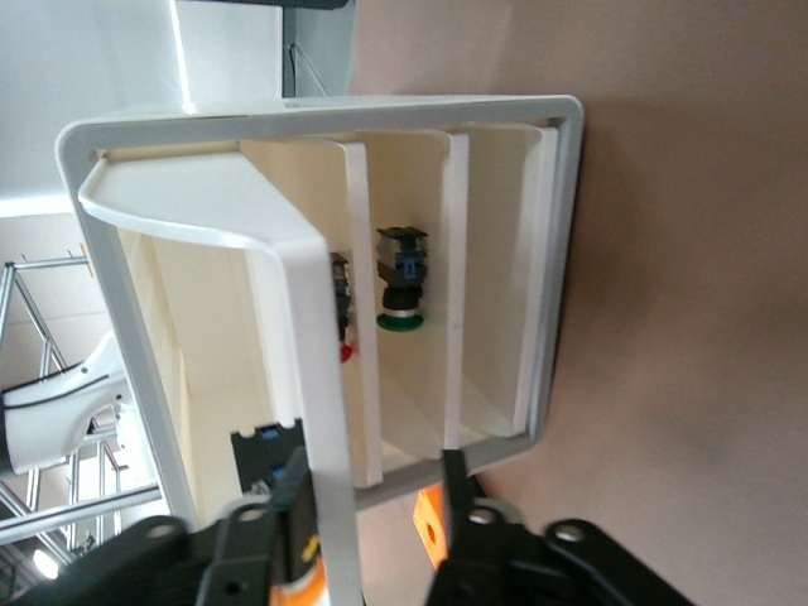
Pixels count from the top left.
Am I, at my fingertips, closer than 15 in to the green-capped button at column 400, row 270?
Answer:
yes
